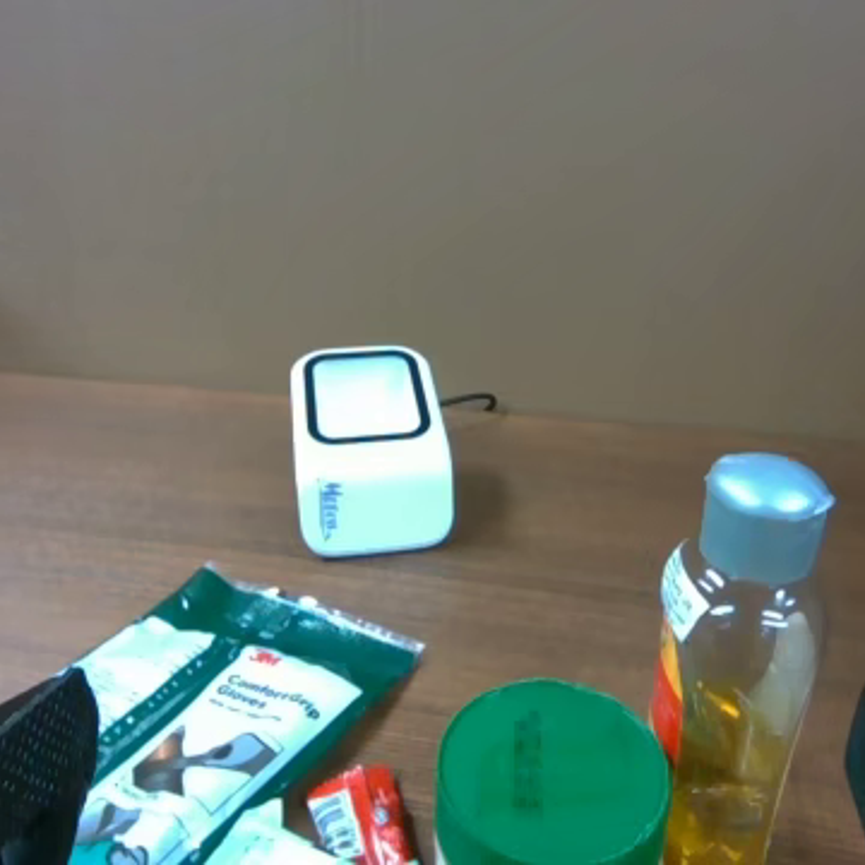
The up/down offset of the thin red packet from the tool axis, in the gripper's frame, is 17.7 cm down.
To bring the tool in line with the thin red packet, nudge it left.
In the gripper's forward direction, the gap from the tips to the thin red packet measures 13.5 cm.
